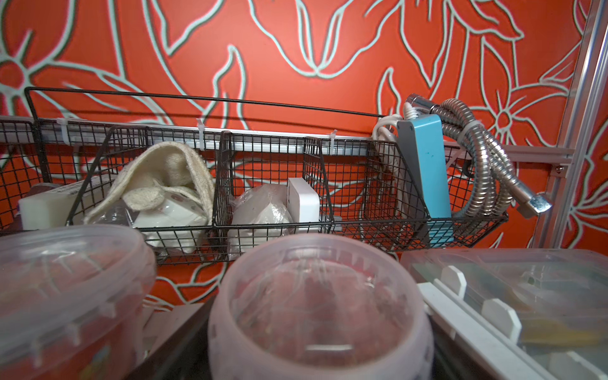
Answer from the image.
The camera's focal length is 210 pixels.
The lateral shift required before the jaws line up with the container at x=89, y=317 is 2.6 inches left.
